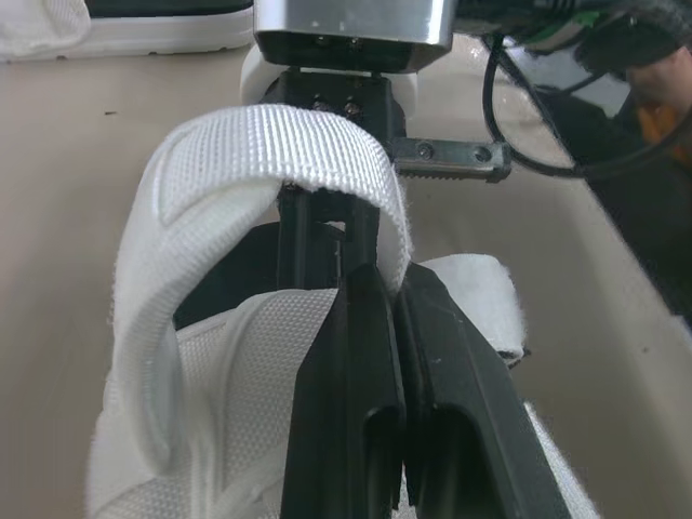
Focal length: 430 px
[INFO] range to the spot at x=353, y=140: 7.5 cm
[INFO] range to the spot at x=623, y=367: 18.9 cm
[INFO] range to the spot at x=204, y=473: 8.1 cm
[INFO] range to the spot at x=29, y=61: 24.0 cm
